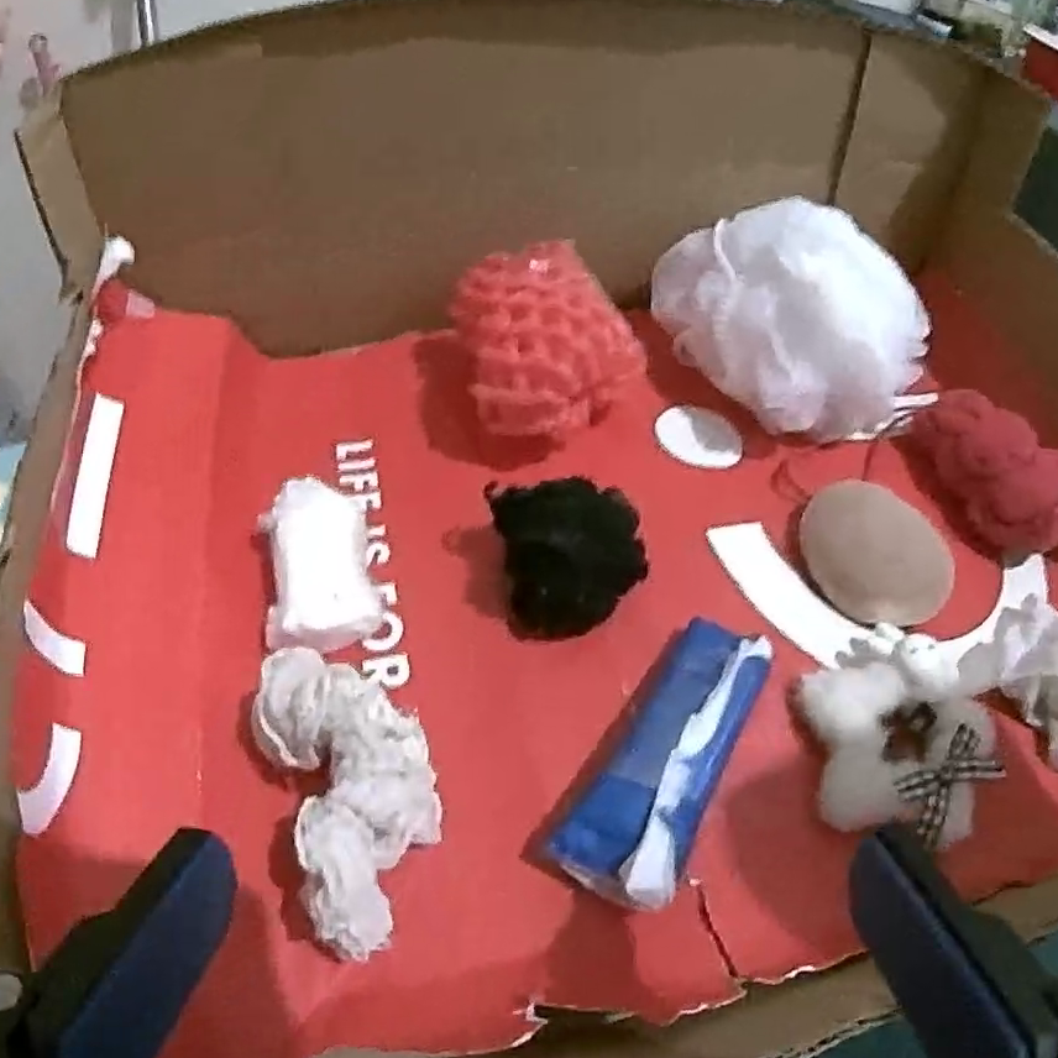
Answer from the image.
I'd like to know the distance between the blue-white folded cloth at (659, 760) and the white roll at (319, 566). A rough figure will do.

10 centimetres.

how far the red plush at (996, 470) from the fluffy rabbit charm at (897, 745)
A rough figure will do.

11 centimetres.

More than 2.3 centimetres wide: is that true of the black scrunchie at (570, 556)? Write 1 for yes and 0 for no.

1

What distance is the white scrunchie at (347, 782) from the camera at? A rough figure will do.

15 centimetres.

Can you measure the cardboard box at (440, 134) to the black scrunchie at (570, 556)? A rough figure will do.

15 centimetres.

